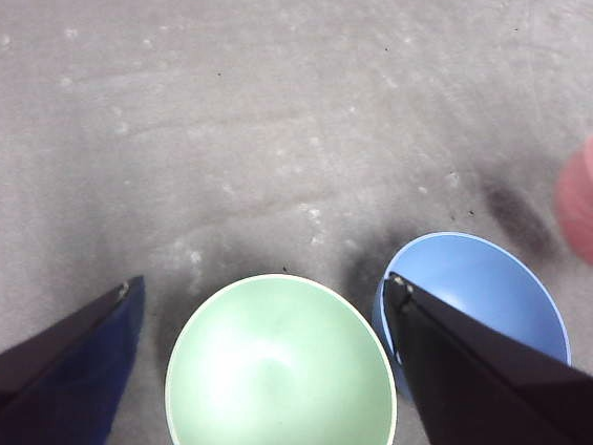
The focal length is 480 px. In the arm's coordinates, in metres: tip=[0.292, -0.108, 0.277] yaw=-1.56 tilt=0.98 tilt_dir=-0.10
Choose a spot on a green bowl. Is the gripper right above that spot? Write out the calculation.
Green bowl: at (281, 365)
Spot straight below the gripper: (206, 434)
Offset right in the image: about 0.060 m
Offset up in the image: about 0.055 m
Image right, in the arm's axes = (cos(yaw), sin(yaw)) = (cos(-1.56), sin(-1.56)) = (0.011, -1.000)
Image up, in the arm's axes = (-sin(yaw), cos(yaw)) = (1.000, 0.011)
Move = offset right * image right + offset up * image up = 0.060 * (0.011, -1.000) + 0.055 * (1.000, 0.011) = (0.056, -0.059) m
Target = tip + move = (0.292, -0.108) + (0.056, -0.059) = (0.348, -0.167) m
Distance to move = sqrt(0.056^2 + (-0.059)^2) = 0.081 m
Lined up (within 0.02 m)? 0.081 >= 0.02, so no
